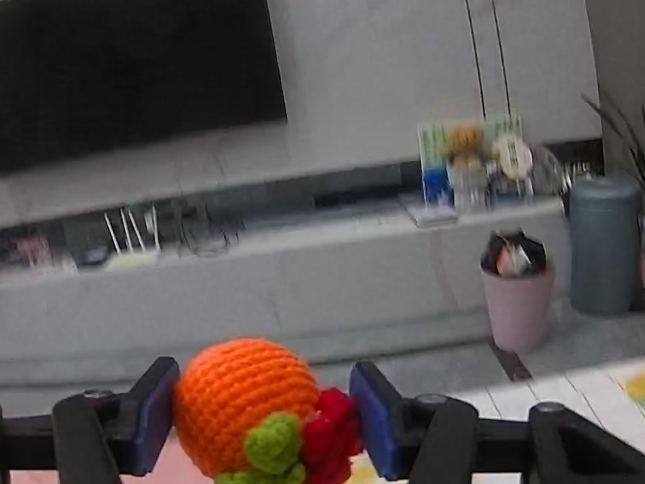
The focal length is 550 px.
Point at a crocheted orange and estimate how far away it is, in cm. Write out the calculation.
Location: (240, 381)
Opposite edges: (181, 444), (292, 353)
Apparent span = √((292 − 181)² + (444 − 353)²) = 144 px
Real span ≈ 3.6 cm
Distance = focal length × real span ÷ apparent span = 550 × 3.6 ÷ 144 = 13.8 cm
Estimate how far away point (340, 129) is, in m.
1.803
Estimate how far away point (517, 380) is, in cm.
122.4
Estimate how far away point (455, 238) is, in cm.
159.5
